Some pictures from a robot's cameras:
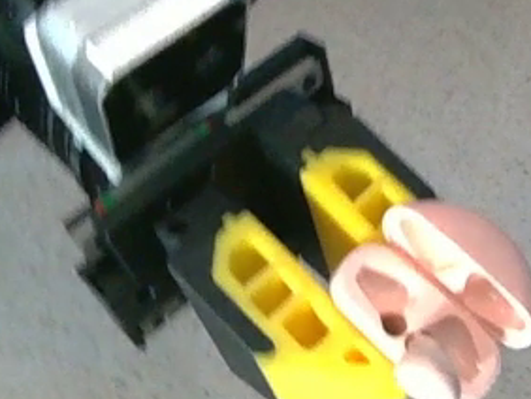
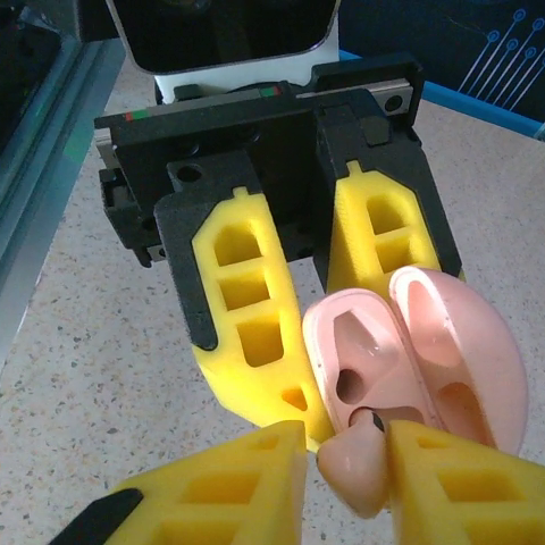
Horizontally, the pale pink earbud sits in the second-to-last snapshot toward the right.
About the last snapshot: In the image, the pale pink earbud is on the right.
